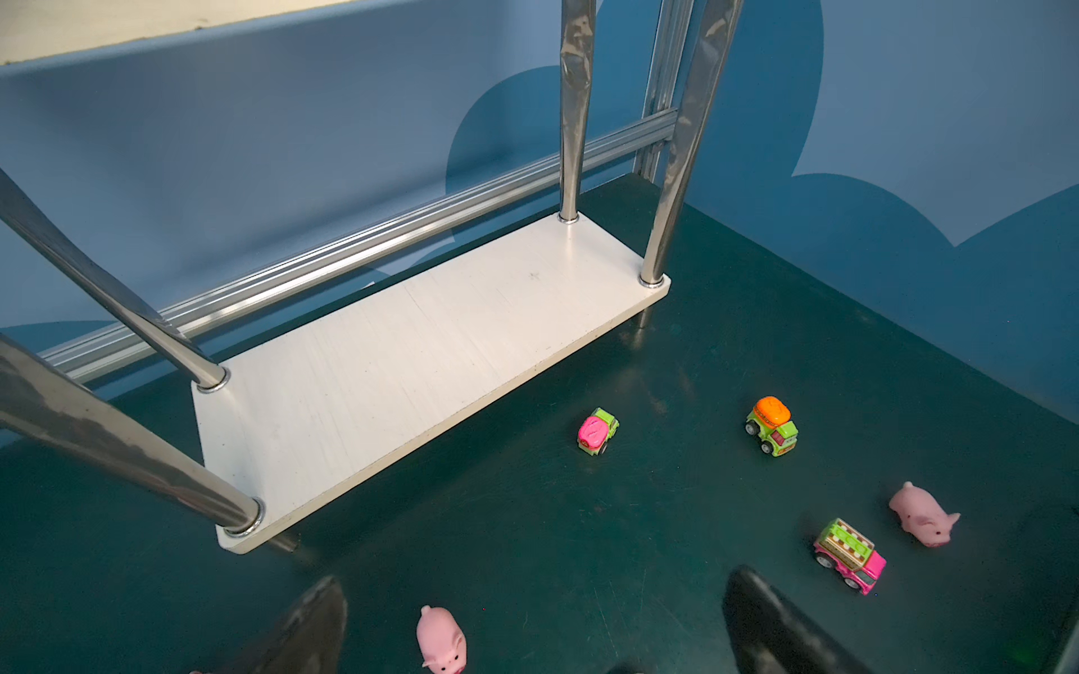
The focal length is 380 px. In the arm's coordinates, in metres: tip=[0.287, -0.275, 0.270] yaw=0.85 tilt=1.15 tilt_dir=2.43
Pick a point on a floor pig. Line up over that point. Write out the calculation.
Floor pig: pixel (442, 638)
Going straight down, the gripper lands at: (529, 670)
Offset right in the picture ≈ -0.066 m
Offset up in the picture ≈ 0.017 m
Picture right, in the arm's axes = (cos(yaw), sin(yaw)) = (cos(0.85), sin(0.85)) = (0.660, 0.751)
Picture up, in the arm's axes = (-sin(yaw), cos(yaw)) = (-0.751, 0.660)
Move = offset right × picture right + offset up × picture up = -0.066 × (0.660, 0.751) + 0.017 × (-0.751, 0.660) = (-0.056, -0.038) m
New position = tip + move = (0.287, -0.275) + (-0.056, -0.038) = (0.231, -0.313) m
Length of the move = √((-0.056)² + (-0.038)²) = 0.068 m
Lined up to begin with (within 0.02 m)? 0.068 ≥ 0.02, so no
